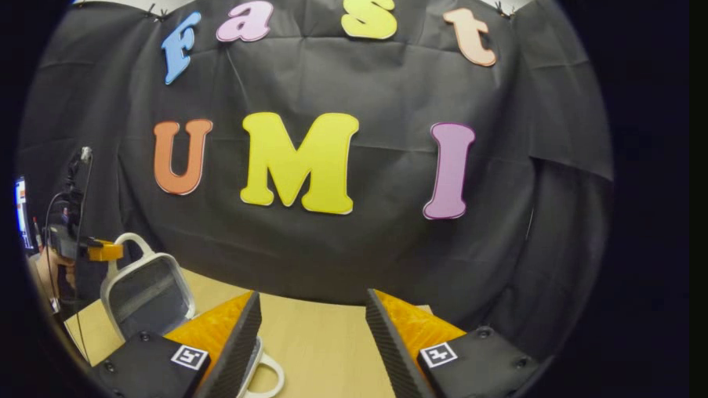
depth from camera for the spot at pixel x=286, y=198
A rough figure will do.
682mm.

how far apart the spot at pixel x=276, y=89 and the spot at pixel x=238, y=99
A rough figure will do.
138mm.

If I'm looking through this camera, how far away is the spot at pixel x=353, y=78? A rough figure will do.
646mm.

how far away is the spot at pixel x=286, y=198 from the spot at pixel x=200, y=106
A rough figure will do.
505mm.

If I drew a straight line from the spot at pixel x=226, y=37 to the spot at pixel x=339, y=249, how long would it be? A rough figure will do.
940mm.

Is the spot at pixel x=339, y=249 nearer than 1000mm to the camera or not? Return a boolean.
True

